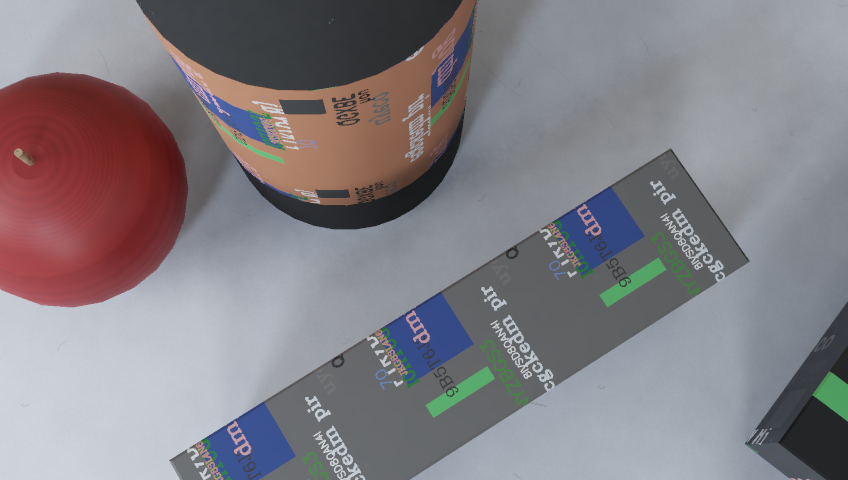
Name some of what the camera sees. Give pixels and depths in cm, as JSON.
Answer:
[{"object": "box", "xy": [485, 340], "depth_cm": 30.5}]

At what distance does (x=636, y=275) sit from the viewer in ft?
1.01

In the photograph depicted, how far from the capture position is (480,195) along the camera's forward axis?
1.318 ft

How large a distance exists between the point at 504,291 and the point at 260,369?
0.12m

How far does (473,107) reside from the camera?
409 millimetres

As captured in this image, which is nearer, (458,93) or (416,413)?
(416,413)

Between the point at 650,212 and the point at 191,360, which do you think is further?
the point at 191,360

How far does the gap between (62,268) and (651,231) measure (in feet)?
0.59

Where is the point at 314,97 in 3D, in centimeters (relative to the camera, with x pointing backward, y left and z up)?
(-25.2, 2.6, 3.3)

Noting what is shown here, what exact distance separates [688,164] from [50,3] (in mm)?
252

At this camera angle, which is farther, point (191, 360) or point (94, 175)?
point (191, 360)

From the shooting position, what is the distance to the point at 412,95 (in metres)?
0.28

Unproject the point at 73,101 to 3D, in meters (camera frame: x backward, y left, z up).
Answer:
(-0.339, 0.110, 0.044)

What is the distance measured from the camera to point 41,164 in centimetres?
32.9

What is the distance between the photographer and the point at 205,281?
0.40 metres

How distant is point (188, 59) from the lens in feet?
0.82

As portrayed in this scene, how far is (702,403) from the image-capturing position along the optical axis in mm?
387

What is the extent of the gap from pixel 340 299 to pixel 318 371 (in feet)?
0.30
